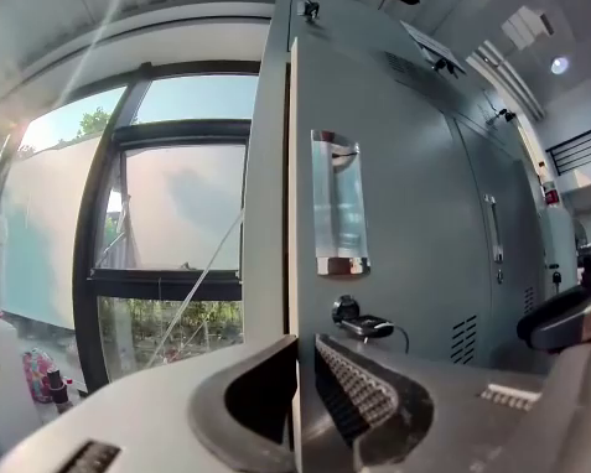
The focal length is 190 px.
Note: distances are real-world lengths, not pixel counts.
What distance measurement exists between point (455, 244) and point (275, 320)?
19.9 cm

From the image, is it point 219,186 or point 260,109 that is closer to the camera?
point 260,109

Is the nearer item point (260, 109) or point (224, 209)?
point (260, 109)

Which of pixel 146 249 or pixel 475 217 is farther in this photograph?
pixel 146 249

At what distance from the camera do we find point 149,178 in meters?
0.938

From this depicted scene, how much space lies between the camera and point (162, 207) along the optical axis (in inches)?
36.69

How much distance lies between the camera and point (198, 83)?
1063 millimetres

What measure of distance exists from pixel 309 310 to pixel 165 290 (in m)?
0.981

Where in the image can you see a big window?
(170,240)

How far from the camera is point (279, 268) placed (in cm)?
12.9

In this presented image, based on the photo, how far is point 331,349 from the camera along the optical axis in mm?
91

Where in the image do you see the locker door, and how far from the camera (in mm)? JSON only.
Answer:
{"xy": [410, 178], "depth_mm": 164}

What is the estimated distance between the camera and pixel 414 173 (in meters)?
0.167

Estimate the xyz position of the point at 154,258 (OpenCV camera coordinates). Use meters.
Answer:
(-0.766, 0.109, 0.880)

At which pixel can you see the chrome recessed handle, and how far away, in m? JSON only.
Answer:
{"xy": [341, 203], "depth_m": 0.140}

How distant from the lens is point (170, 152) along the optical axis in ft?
3.164

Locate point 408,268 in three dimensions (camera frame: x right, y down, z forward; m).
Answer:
(0.098, 0.027, 0.146)

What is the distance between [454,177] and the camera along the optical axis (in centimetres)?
18.4

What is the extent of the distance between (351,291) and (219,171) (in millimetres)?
1071

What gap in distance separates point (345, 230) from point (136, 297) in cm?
112.5
